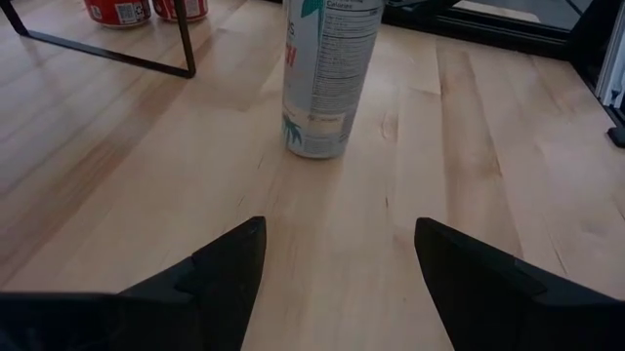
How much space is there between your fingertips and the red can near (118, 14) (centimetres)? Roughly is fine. about 38cm
